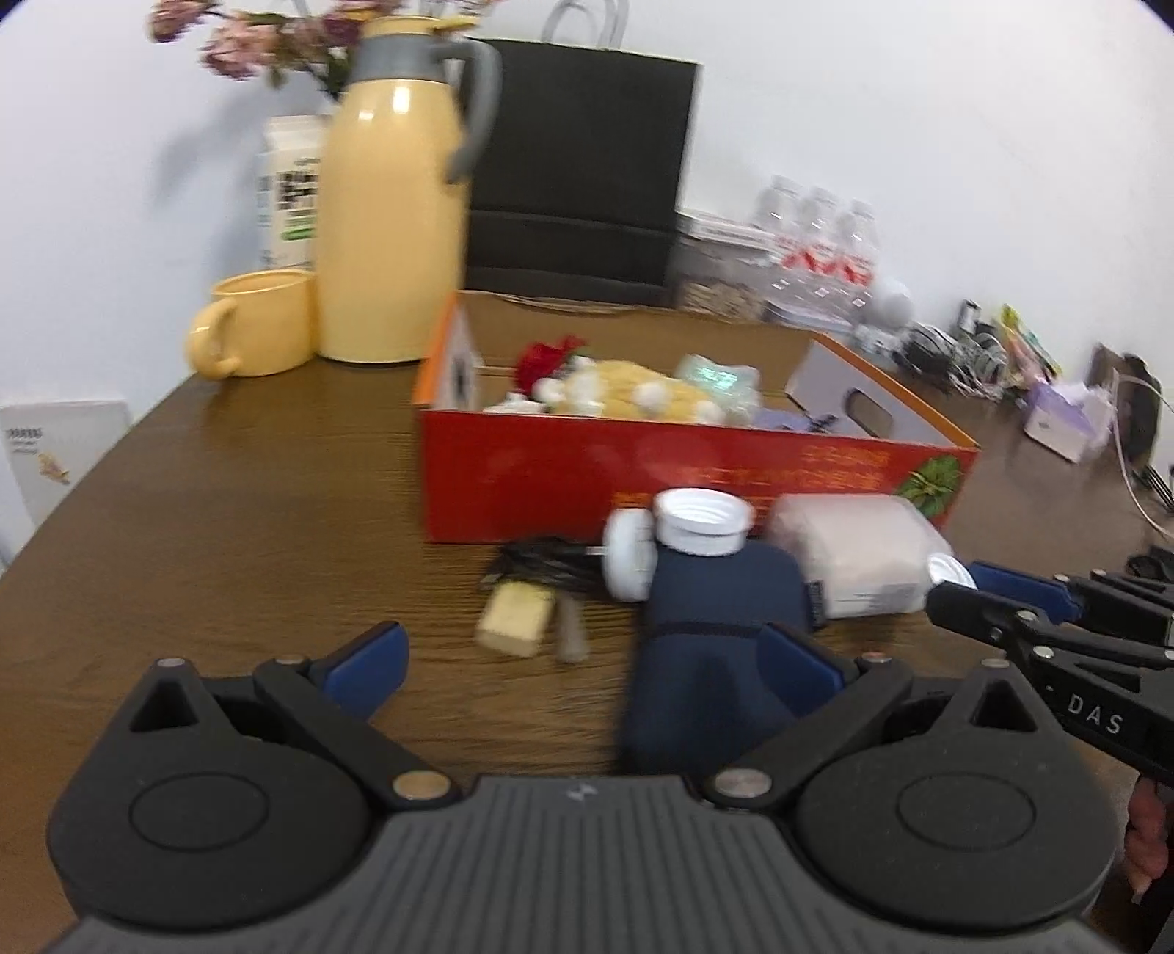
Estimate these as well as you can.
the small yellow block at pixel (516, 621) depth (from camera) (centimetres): 20.4
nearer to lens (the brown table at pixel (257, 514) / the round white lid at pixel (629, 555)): round white lid
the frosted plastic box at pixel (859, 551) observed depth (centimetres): 22.7
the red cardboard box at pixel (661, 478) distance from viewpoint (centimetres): 24.7
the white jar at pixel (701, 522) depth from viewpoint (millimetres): 223
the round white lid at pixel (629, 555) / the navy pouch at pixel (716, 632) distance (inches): 2.0
